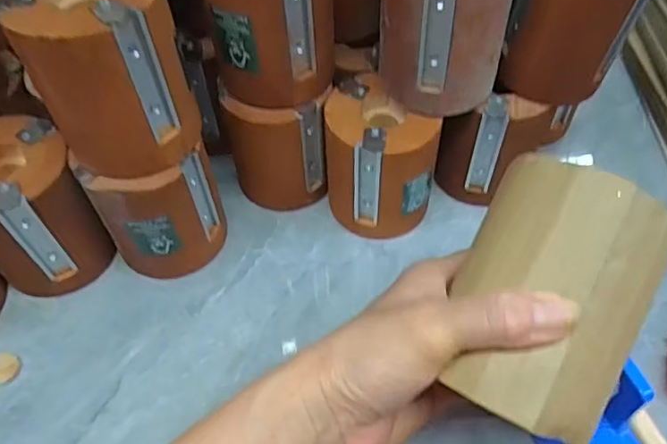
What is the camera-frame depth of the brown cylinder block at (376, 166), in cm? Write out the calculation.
Edge pixels: (372, 72), (372, 239)
True span parallel to the image plane ≈ 12.1 cm
Span in pixels = 239 − 72 = 167 px
Focal length ≈ 580 px
Distance from the camera = focal length × true span / span in pixels = 580 × 12.1 / 167 = 42.0 cm
